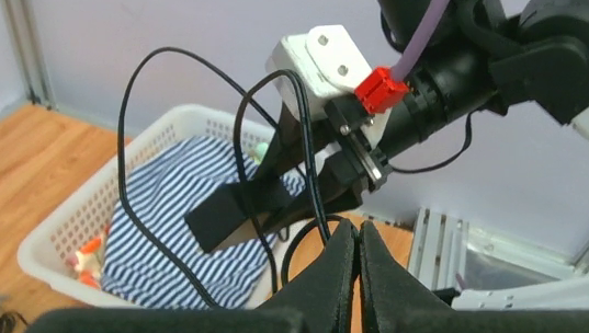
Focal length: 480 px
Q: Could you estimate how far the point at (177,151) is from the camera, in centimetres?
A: 73.1
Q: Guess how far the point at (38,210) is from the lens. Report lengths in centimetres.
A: 71.9
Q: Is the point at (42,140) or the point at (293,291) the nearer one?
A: point at (293,291)
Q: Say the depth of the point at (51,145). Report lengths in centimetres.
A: 82.0
